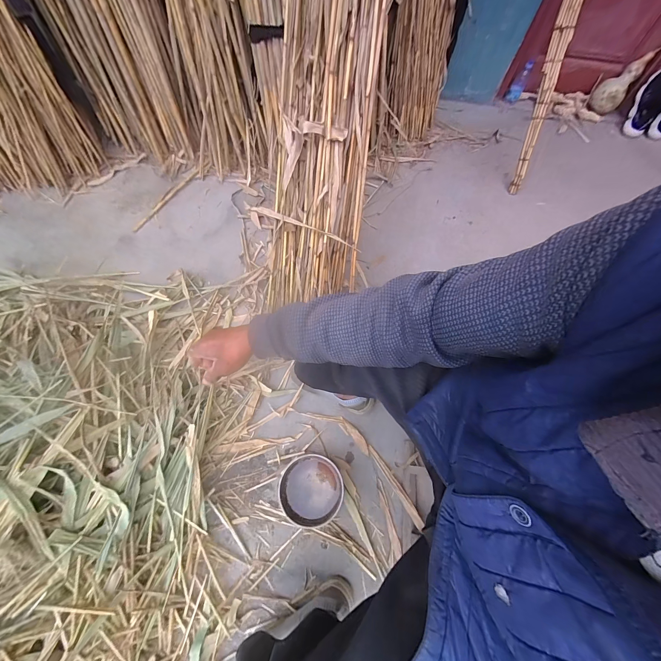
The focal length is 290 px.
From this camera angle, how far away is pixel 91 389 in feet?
2.272

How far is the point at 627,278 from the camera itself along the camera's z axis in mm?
174

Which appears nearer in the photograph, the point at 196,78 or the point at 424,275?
the point at 424,275

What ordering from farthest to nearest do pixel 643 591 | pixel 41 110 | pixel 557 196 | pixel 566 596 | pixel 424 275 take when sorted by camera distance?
pixel 557 196 > pixel 41 110 > pixel 424 275 > pixel 566 596 > pixel 643 591

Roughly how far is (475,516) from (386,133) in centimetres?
146.0

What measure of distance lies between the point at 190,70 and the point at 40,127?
0.578 meters

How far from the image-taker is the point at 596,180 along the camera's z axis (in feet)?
4.058

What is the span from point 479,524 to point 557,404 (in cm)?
12.3

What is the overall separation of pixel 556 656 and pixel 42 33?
1797 millimetres

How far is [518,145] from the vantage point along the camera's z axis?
1309mm

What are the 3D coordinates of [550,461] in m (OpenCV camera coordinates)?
(0.153, 0.091, 0.199)

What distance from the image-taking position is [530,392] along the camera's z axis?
0.219 m

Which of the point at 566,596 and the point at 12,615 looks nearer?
the point at 566,596

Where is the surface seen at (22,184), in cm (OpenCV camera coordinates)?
(-121.0, -57.4, 112.3)

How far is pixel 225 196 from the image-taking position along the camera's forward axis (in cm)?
118.5

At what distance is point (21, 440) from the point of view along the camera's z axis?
0.602 metres

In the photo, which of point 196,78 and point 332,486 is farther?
point 196,78

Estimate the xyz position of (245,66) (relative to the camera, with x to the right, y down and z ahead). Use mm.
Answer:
(-302, -941, 1021)

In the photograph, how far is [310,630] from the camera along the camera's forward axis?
1.227ft

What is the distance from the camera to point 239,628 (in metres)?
0.649

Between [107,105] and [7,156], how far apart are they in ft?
1.344

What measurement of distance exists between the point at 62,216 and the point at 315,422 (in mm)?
1275

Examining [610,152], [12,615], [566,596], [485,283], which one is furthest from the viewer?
[610,152]
